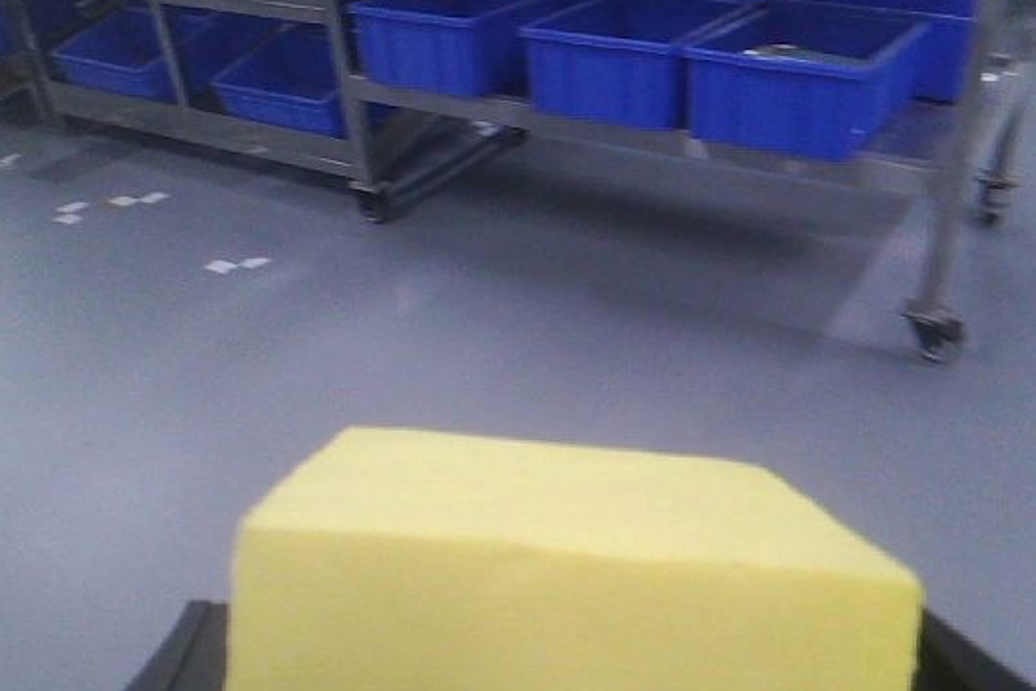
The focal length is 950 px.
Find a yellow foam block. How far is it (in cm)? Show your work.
Location: (566, 666)
Endpoints: (228, 663), (915, 663)
Size in pixels = 915 − 228 = 687 px
True size ≈ 6.0 cm
Distance = focal length × true size ÷ size in pixels = 950 × 6.0 ÷ 687 = 8.3 cm
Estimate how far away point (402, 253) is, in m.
2.348
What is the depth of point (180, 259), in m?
2.372
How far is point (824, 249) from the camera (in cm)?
226.6
